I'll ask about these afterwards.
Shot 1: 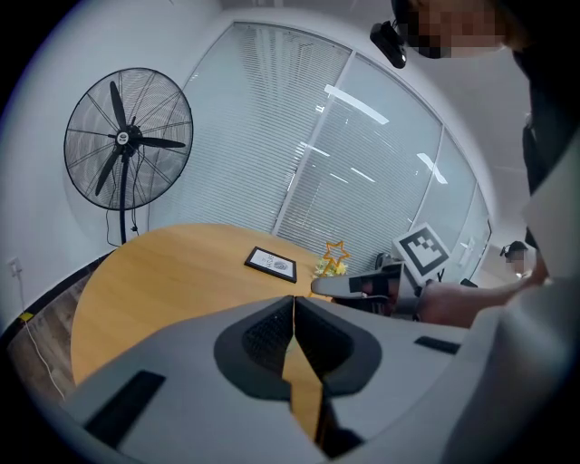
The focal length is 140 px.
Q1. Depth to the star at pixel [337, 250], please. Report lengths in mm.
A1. 1015mm

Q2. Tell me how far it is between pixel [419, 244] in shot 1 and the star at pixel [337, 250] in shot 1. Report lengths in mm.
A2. 917mm

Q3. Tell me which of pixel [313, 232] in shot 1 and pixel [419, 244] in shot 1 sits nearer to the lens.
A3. pixel [419, 244] in shot 1

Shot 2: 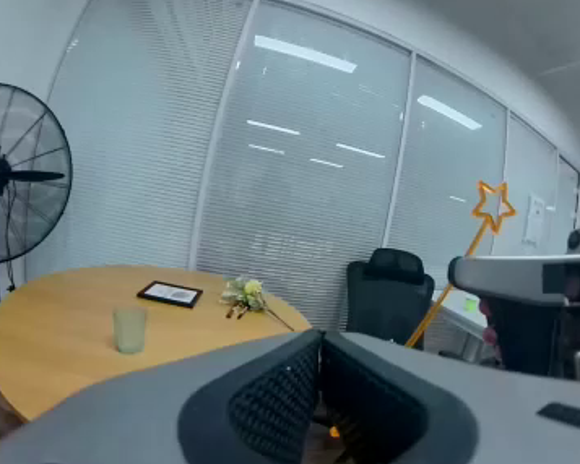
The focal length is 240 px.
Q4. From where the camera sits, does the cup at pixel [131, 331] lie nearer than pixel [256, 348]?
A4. no

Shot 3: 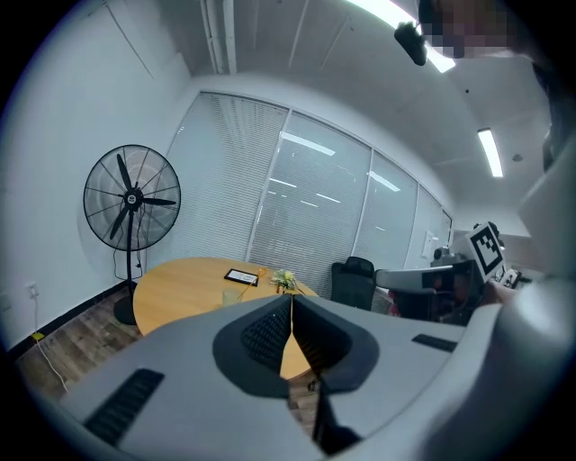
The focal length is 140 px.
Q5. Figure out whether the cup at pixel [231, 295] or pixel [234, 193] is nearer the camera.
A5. the cup at pixel [231, 295]

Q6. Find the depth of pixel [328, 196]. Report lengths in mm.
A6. 1358mm

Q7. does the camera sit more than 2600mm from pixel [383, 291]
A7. no

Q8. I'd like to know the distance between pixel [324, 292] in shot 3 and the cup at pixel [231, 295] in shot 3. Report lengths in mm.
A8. 1221mm

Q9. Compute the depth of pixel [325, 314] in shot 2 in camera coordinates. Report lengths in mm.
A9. 1446mm

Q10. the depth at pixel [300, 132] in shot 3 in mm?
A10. 1262mm

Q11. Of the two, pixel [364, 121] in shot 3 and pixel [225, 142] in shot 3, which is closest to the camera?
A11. pixel [225, 142] in shot 3

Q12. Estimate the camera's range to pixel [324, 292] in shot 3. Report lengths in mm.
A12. 1411mm

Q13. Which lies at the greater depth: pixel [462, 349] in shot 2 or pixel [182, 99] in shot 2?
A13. pixel [462, 349] in shot 2

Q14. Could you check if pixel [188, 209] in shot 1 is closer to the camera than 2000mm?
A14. yes

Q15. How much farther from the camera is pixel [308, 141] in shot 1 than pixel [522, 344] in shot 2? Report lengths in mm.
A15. 658mm

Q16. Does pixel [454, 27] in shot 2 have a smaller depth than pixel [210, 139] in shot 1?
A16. no

